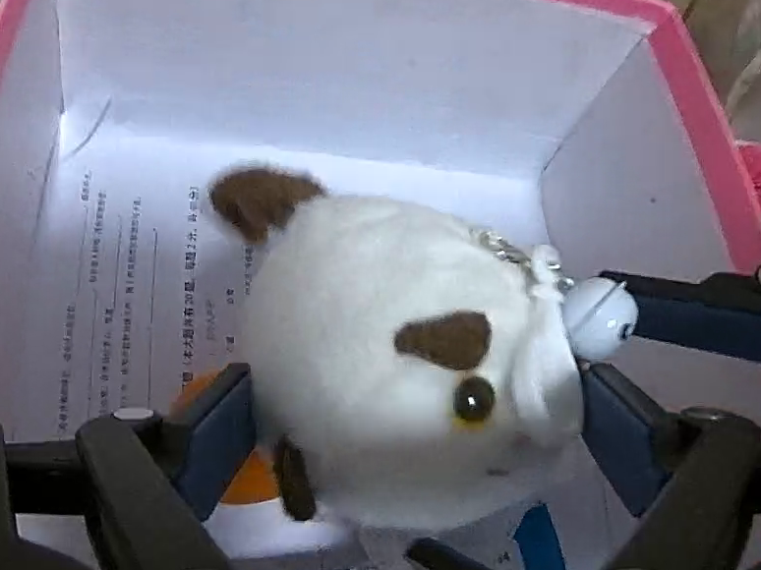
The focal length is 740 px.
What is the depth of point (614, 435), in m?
0.12
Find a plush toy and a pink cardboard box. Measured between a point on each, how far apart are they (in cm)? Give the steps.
Plush toy: pixel (407, 347), depth ≈ 13.1 cm
Pink cardboard box: pixel (161, 41), depth ≈ 22.4 cm
Offset across the image ≈ 11.2 cm
Depth offset = 22.4 − 13.1 = 9.3 cm
Straight-line distance = √(offset across the image² + depth offset²) = √(11.2² + 9.3²) = 14.6 cm
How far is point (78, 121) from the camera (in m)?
0.24
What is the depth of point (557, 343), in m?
0.14
